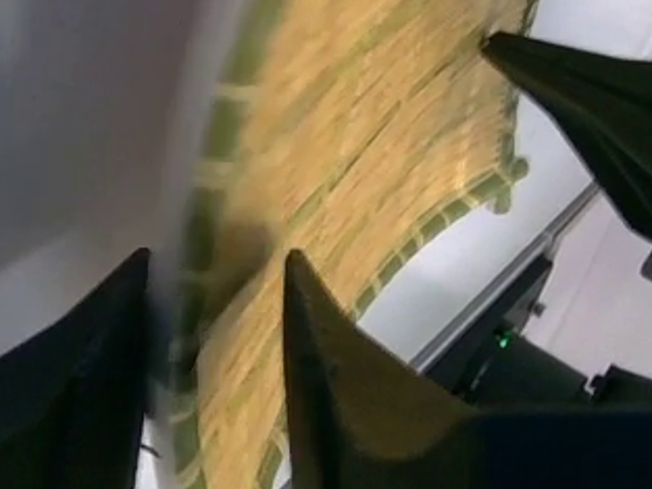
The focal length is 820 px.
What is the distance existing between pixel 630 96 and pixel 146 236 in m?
0.135

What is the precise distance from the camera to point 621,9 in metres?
0.417

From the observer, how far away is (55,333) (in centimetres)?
10.0

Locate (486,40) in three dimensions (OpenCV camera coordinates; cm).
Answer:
(4.8, -6.2, 24.9)

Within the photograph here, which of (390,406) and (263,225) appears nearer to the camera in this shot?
(390,406)

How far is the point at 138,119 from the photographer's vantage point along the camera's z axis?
0.482ft

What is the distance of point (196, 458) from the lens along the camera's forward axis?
156 mm

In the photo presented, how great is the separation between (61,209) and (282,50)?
4.8 centimetres

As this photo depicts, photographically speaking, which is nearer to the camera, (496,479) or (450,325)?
(496,479)

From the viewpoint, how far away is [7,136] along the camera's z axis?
4.79 inches

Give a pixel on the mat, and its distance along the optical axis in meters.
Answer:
[415, 82], 0.215 meters

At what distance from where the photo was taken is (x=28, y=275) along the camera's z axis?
0.471 ft

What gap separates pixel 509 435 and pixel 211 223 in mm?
99

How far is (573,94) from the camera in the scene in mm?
231

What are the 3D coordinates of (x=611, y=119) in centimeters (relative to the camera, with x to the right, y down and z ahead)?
(7.6, -3.4, 22.3)

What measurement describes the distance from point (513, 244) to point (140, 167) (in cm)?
36.4

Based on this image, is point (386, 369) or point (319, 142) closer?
point (386, 369)

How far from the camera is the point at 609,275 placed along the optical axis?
2.546ft
